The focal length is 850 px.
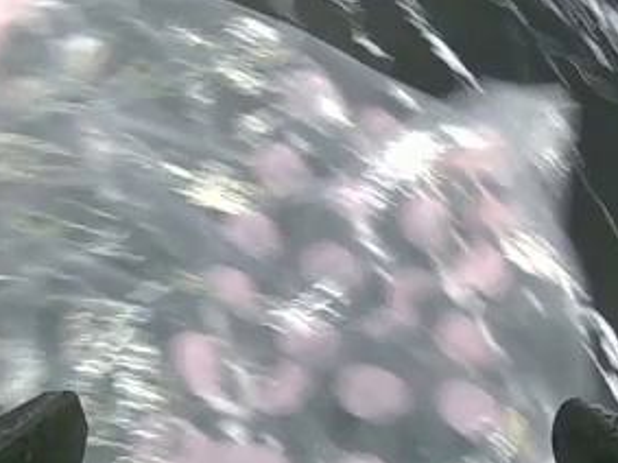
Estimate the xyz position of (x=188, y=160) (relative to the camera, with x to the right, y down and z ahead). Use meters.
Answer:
(-0.057, -0.033, 0.412)

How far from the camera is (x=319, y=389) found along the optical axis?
1.241 feet

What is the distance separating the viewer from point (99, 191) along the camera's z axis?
1.302 ft

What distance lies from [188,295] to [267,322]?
0.037 m

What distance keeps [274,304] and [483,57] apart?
190 millimetres

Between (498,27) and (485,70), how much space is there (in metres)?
0.032

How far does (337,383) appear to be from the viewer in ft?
1.251

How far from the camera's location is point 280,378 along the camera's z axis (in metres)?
0.377

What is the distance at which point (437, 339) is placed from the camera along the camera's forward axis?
0.400 meters

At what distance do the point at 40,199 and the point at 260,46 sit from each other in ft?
0.454

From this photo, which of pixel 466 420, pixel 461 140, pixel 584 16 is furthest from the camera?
pixel 584 16

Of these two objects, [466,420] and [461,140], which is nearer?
[466,420]

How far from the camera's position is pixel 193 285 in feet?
1.270

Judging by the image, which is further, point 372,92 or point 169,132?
point 372,92

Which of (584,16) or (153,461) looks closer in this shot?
(153,461)

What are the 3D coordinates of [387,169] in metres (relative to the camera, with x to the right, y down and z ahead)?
(0.040, -0.030, 0.433)

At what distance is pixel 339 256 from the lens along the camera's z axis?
1.338 ft

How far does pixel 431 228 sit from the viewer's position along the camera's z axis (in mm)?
424

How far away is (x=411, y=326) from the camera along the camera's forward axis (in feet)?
1.313

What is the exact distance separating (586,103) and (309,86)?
0.157 m

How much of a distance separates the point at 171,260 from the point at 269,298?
0.048m

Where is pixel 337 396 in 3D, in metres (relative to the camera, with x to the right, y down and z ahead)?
(0.013, 0.075, 0.379)

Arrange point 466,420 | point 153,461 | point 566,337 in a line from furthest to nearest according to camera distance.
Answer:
point 566,337 > point 466,420 > point 153,461
